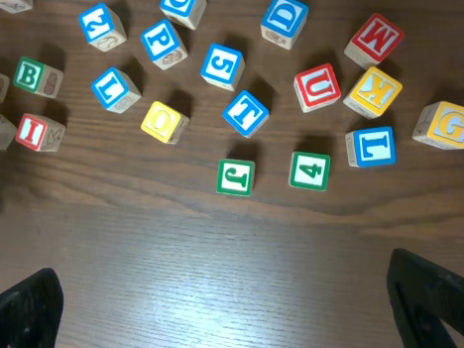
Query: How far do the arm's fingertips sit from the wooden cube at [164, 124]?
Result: 21.7 cm
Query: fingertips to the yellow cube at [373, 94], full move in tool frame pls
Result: right: 12.9 cm, up: 1.7 cm, forward: 19.1 cm
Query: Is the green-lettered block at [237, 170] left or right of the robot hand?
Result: right
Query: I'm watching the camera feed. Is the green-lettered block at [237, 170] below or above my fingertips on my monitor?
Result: above
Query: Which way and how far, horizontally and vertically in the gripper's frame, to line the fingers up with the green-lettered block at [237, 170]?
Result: right: 2.0 cm, down: 4.8 cm
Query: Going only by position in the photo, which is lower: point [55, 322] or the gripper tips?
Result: point [55, 322]
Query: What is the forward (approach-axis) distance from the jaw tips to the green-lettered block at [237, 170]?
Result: 18.5 cm
